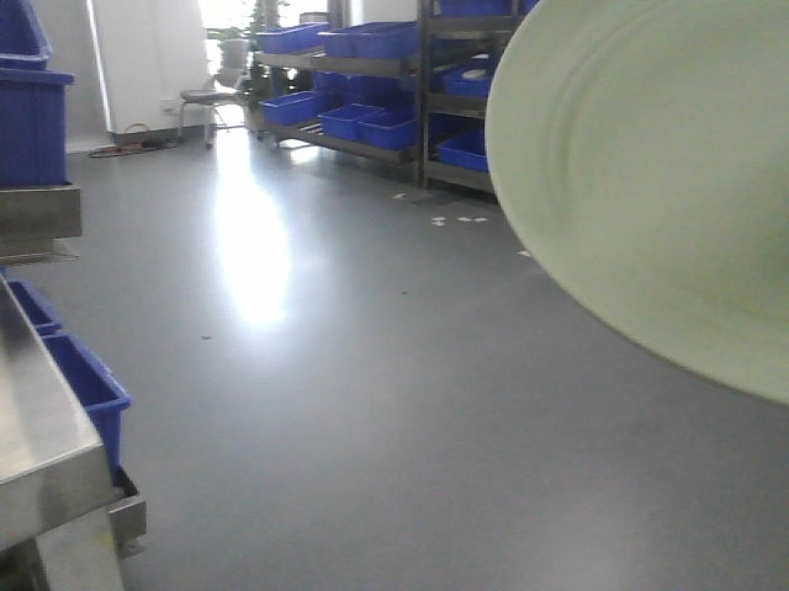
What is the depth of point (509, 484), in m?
1.394
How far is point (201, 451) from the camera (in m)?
1.523
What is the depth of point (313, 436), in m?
1.565
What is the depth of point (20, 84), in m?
0.776
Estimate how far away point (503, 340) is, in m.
1.958
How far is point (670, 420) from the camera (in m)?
1.572
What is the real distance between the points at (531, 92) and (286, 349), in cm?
178.4
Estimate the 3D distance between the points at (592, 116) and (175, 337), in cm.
204.8
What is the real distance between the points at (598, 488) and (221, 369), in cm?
112.6
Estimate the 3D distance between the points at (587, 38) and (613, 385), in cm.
161.3
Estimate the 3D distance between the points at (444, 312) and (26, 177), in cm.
160.4
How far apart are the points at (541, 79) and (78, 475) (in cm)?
29.0
